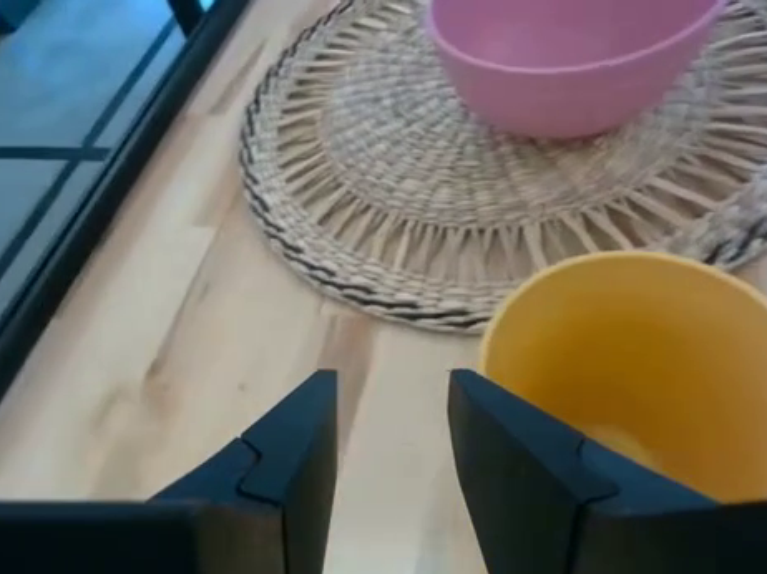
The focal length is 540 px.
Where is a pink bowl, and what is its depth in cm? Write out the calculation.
Position in the image: (585, 77)
Endpoints: (445, 68), (684, 68)
Size in pixels = 684 - 445 = 239 px
True size: about 11.6 cm
Distance from the camera = focal length * true size / size in pixels = 540 * 11.6 / 239 = 26.2 cm
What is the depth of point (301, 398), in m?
0.089
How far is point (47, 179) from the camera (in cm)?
203.2
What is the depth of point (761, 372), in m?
0.143
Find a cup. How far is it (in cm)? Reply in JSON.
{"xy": [636, 340], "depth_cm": 17.5}
